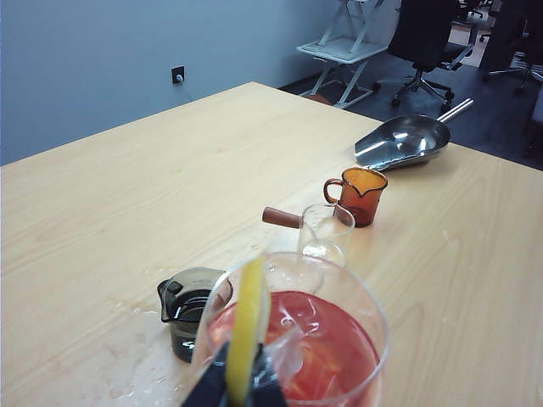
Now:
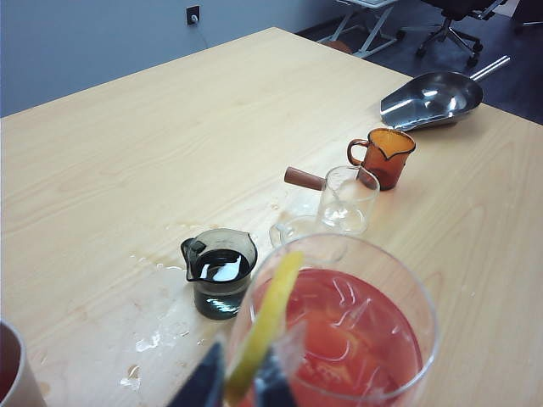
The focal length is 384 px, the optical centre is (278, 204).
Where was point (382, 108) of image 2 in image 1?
[356, 151]
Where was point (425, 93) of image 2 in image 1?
[396, 136]
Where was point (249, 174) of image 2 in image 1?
[229, 216]
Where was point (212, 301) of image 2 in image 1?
[190, 344]
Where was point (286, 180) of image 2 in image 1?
[264, 220]
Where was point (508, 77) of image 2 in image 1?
[480, 121]
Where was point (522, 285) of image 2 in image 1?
[502, 313]
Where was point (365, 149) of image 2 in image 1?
[340, 188]
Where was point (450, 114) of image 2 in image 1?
[422, 154]
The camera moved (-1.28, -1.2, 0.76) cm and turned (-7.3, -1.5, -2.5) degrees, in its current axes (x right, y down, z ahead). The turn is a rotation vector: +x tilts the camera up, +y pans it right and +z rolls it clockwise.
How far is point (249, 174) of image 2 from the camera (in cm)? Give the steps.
Same point in image 1: (229, 216)
Lens distortion: small
Without the rotation = (229, 216) rotated by (7.3, 1.5, 2.5) degrees = (240, 165)
Disparity in x = 240 - 249 = -9 px, too small to triangulate
Depth ~ 50.2 cm
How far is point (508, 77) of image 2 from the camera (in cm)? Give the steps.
Same point in image 1: (480, 121)
Lens distortion: small
Without the rotation = (480, 121) rotated by (7.3, 1.5, 2.5) degrees = (505, 76)
Disparity in x = 505 - 508 = -3 px, too small to triangulate
Depth ~ 279.6 cm
